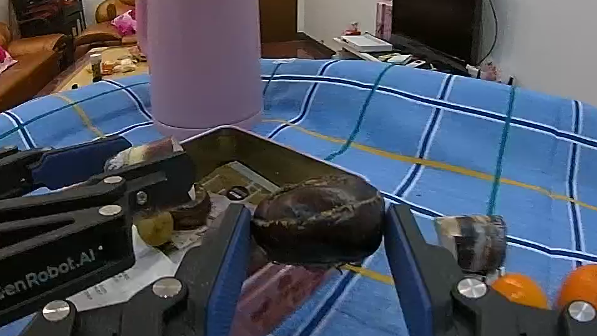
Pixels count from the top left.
If only the right half of the picture were kept, would the orange at column 517, row 286 be cropped out?
Options: no | yes
no
When passing the orange at column 517, row 286 over to the dark brown wrinkled round fruit at column 316, row 222, does the object travel rightward in the photo?
Options: no | yes
no
Moving straight from the camera at a steady speed, which of the orange at column 517, row 286 or the dark brown wrinkled round fruit at column 316, row 222 would be reached later?
Options: the orange | the dark brown wrinkled round fruit
the orange
If you scatter-plot the objects' pixel coordinates on matplotlib's default y-up axes without inverting them, which of the orange at column 517, row 286 or the dark brown wrinkled round fruit at column 316, row 222 is plotted higher?
Options: the dark brown wrinkled round fruit | the orange
the orange
After rotating the image 180 degrees, would the dark brown wrinkled round fruit at column 316, row 222 be shown lower than the orange at column 517, row 286?
Options: yes | no
yes
